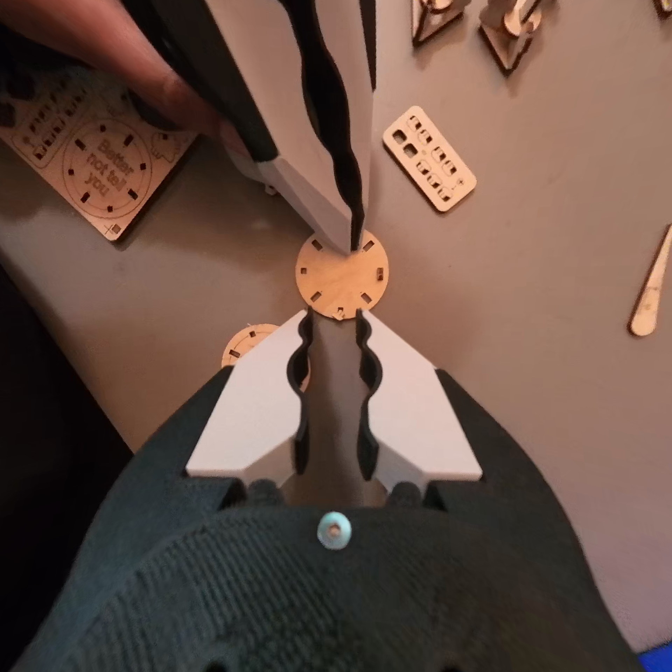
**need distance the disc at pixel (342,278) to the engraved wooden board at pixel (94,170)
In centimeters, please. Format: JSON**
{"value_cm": 15.3}

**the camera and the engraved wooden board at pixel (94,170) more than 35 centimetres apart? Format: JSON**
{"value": false}

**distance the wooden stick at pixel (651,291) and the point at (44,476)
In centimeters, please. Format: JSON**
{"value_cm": 32.4}

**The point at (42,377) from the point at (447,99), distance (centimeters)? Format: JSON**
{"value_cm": 26.5}

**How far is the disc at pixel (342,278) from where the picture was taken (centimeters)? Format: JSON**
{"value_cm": 16.0}

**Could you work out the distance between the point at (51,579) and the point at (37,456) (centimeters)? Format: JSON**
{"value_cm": 6.3}

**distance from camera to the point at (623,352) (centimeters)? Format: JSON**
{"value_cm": 15.7}

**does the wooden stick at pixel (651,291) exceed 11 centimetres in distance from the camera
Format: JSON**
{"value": true}

